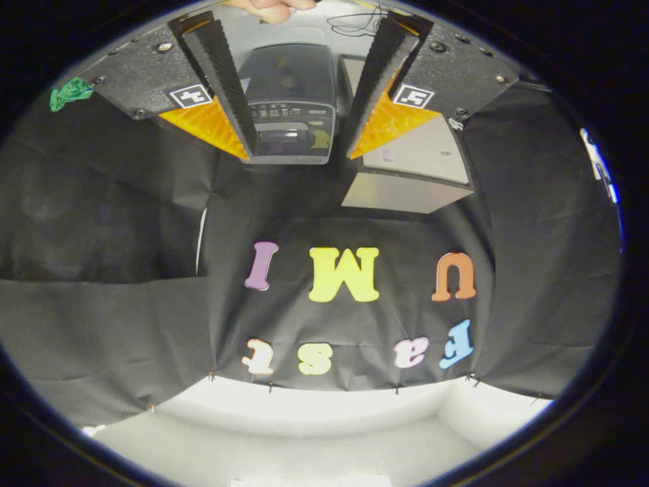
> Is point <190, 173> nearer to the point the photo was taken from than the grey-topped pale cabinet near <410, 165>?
no
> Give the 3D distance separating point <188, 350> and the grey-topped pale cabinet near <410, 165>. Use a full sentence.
Taking depth into account, point <188, 350> and the grey-topped pale cabinet near <410, 165> are 1254 mm apart.
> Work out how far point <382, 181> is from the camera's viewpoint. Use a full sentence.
The distance from the camera to point <382, 181> is 558 mm.
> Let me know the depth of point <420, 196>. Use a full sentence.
The distance between the lens and point <420, 196> is 665 mm.
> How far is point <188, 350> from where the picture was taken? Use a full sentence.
Point <188, 350> lies at roughly 793 mm from the camera.
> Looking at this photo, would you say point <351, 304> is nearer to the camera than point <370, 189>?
no
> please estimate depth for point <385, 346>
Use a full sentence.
Along the camera's viewing axis, point <385, 346> is 1008 mm out.
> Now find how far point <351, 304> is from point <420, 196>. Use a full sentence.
Measured point to point, point <420, 196> and point <351, 304> are 661 mm apart.
